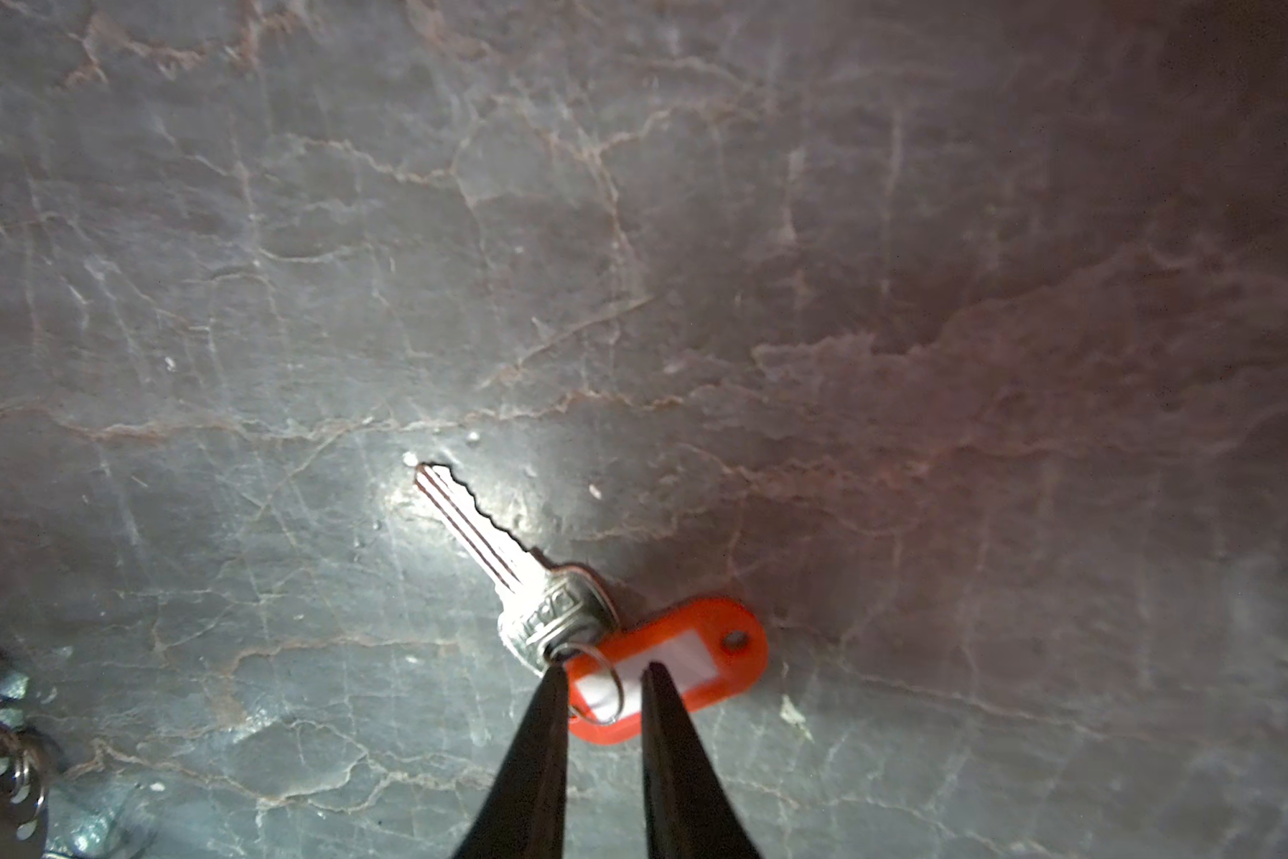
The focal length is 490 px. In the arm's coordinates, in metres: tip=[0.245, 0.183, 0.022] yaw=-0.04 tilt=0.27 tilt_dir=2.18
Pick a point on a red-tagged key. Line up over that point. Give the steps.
Red-tagged key: pixel (708, 641)
Going straight down, the gripper lands at: (600, 657)
Error right in the image ≈ 0.023 m
Error up in the image ≈ 0.006 m
Image right, in the arm's axes = (cos(yaw), sin(yaw)) = (cos(-0.04), sin(-0.04)) = (0.999, -0.040)
Image up, in the arm's axes = (-sin(yaw), cos(yaw)) = (0.040, 0.999)
Move = error right × image right + error up × image up = 0.023 × (0.999, -0.040) + 0.006 × (0.040, 0.999) = (0.023, 0.005) m
New position = tip + move = (0.245, 0.183) + (0.023, 0.005) = (0.268, 0.188) m
Length of the move = √(0.023² + 0.005²) = 0.024 m
Already lined up (within 0.02 m)? 0.024 ≥ 0.02, so no
